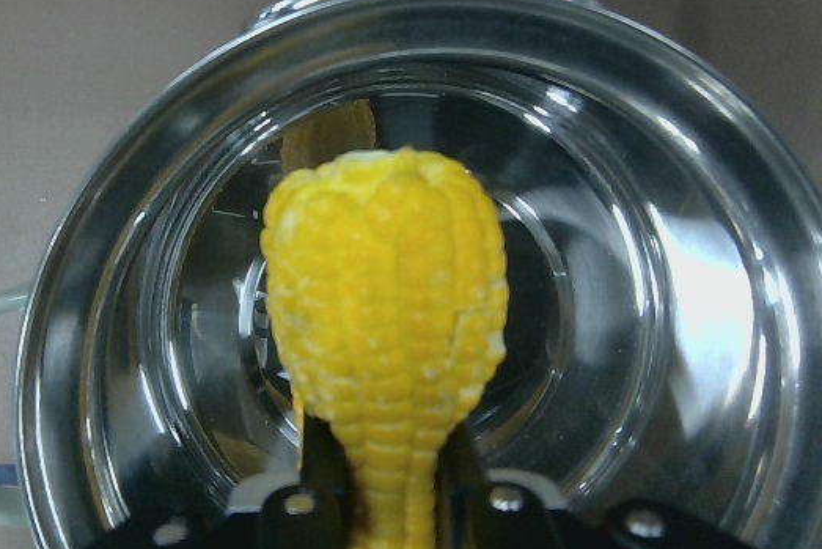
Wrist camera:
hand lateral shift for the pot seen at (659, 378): right by 10.3 centimetres
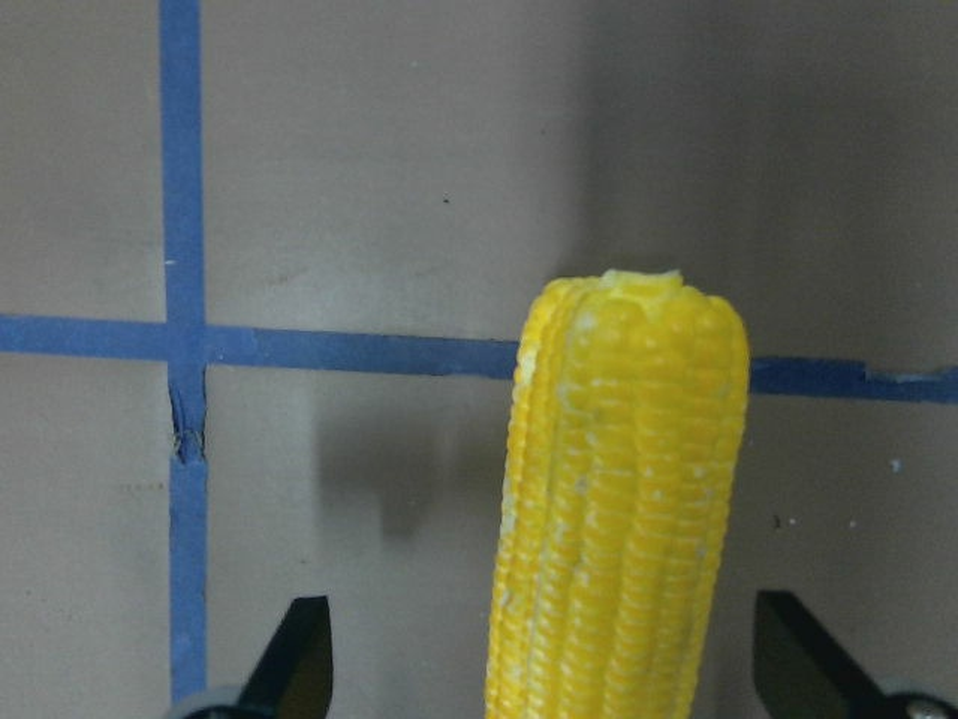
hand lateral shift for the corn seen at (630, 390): right by 1.6 centimetres
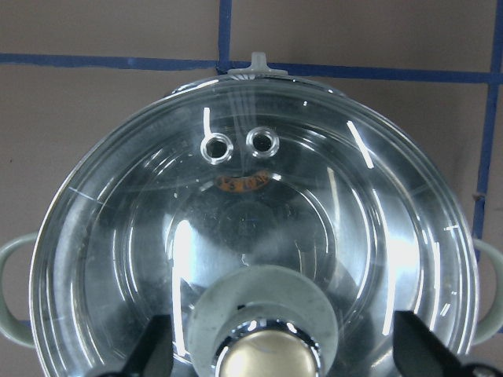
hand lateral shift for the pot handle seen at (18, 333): left by 14.6 centimetres
